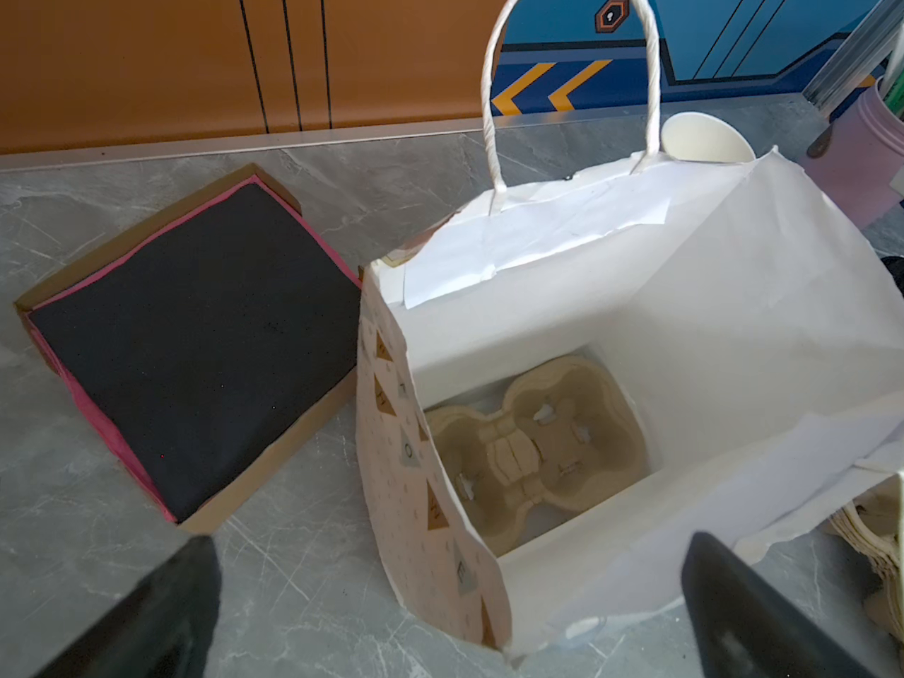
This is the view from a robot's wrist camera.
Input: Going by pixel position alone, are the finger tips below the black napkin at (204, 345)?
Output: yes
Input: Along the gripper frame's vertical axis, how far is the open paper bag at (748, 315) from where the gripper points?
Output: 4.5 cm down
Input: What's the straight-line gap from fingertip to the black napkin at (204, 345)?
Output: 32.9 cm
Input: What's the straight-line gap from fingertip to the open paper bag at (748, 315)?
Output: 24.3 cm
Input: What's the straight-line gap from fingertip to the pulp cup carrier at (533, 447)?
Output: 28.1 cm
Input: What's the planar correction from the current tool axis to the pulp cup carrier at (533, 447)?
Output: 6.0 cm to the right, then 17.6 cm down
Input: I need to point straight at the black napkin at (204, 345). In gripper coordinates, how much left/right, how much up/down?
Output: 19.1 cm to the left, then 11.0 cm down
